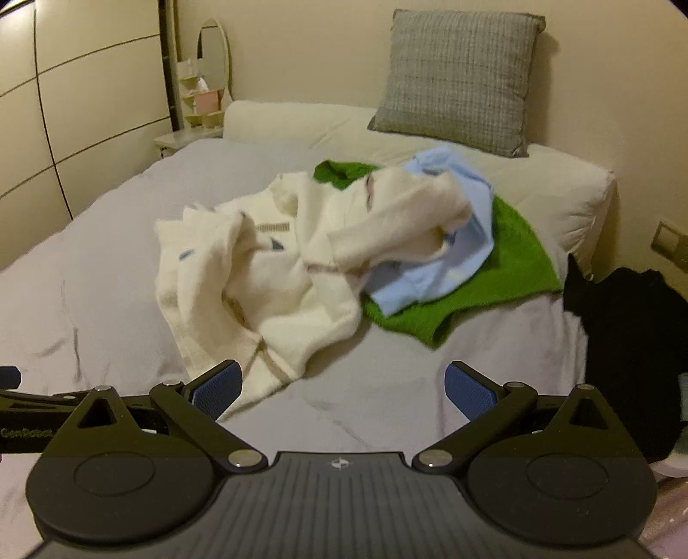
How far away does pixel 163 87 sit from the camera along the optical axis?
1.464 meters

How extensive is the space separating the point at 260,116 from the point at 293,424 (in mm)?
1134

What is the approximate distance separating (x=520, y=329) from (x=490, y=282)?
8.0 centimetres

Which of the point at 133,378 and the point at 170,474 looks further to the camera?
the point at 133,378

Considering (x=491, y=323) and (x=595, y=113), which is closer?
(x=491, y=323)

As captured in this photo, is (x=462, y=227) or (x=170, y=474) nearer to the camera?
(x=170, y=474)

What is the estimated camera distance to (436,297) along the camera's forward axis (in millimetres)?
406

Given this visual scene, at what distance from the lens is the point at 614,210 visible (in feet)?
1.966

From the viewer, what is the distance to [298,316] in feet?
1.544

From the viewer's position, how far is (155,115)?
1520 millimetres

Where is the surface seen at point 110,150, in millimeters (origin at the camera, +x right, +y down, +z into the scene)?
(-1407, -855, 1399)

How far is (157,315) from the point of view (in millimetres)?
444

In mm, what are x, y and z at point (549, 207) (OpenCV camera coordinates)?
(419, -180, 557)

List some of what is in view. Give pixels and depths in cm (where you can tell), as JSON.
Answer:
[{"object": "cream pillow", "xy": [572, 198], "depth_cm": 53.4}, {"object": "grey cushion", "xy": [460, 82], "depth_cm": 57.6}, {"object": "small shelf", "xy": [190, 97], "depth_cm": 147.9}, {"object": "black garment", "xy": [632, 336]}]

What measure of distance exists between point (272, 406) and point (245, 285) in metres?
0.178

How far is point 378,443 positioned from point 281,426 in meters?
0.115

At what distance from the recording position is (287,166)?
2.643 ft

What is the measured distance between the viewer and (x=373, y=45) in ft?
2.558
